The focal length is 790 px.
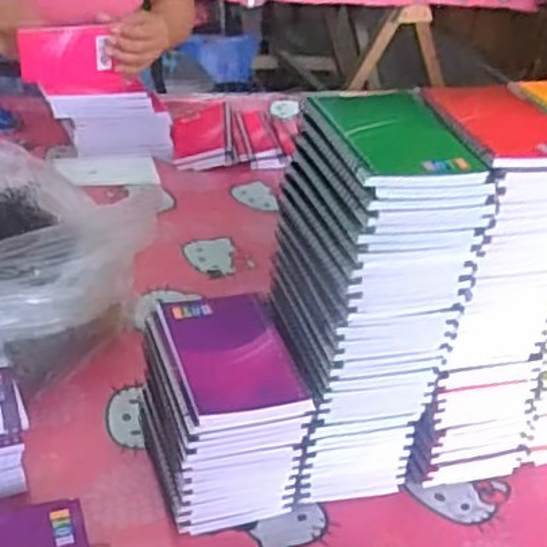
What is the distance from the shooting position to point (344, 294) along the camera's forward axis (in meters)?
0.500

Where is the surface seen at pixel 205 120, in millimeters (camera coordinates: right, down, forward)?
(-102, -229, 1195)

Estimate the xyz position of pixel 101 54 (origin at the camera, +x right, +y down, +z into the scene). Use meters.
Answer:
(-0.230, -0.293, 1.073)

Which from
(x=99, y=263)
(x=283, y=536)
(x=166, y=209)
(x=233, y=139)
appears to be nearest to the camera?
(x=283, y=536)

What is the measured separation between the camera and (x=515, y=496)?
64.9 centimetres

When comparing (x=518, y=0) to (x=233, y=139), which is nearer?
(x=233, y=139)

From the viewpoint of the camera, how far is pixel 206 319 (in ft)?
1.996

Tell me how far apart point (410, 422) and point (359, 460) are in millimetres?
49

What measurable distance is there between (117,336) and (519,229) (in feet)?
1.292

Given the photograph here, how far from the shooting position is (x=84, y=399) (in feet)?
2.272

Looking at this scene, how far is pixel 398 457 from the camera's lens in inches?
24.15

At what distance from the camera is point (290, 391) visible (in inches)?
21.52

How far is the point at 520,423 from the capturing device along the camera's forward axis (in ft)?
2.125

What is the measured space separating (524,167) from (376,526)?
0.294 metres

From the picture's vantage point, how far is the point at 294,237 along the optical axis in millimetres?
574

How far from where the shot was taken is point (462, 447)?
634 millimetres

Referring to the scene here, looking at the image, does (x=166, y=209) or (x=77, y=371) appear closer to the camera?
(x=77, y=371)

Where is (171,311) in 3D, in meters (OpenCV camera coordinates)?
(-0.078, 0.030, 0.611)

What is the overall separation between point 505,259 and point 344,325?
0.125 metres

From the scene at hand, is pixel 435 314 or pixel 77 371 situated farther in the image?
pixel 77 371

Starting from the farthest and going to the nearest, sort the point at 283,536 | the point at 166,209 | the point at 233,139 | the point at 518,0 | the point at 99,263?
the point at 518,0 > the point at 233,139 > the point at 166,209 > the point at 99,263 > the point at 283,536

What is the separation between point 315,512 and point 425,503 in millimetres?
95

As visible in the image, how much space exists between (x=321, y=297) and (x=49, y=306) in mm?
248
